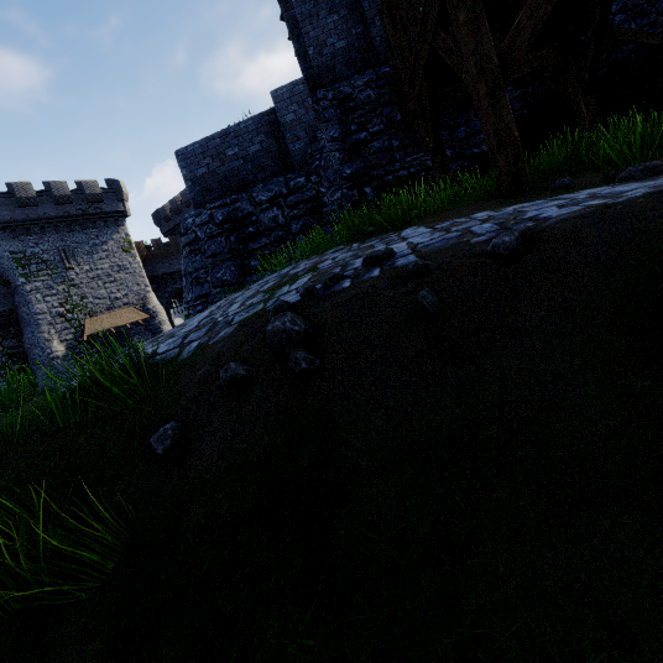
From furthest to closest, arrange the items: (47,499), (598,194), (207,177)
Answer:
1. (207,177)
2. (598,194)
3. (47,499)

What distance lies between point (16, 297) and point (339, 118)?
99.1ft

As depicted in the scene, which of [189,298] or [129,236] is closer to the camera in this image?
[189,298]

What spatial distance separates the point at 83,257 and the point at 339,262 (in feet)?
116

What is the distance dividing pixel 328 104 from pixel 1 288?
102 feet

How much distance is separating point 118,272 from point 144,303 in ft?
11.4

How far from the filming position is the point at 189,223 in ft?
35.4

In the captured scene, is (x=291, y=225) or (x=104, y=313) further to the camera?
(x=104, y=313)

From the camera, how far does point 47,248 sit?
99.0 ft

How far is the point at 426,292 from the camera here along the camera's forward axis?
2.39m

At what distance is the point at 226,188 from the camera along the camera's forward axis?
1144cm

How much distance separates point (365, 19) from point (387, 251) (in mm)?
11114

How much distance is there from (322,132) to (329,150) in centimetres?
55

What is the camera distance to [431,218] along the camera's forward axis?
490 cm

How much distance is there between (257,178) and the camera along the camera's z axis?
11287 millimetres

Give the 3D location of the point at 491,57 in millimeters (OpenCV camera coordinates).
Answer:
(1879, -3227, 4660)

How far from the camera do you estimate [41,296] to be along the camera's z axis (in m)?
29.4

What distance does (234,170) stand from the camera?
445 inches

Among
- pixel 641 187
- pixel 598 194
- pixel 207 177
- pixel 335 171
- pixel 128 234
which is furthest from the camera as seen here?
pixel 128 234

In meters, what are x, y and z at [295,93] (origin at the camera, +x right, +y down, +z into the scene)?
(-0.99, -6.47, 10.50)

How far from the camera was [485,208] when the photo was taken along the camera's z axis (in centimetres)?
439

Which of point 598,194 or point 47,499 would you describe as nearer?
point 47,499

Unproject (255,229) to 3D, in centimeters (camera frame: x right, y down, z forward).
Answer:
(-209, -282, 1070)
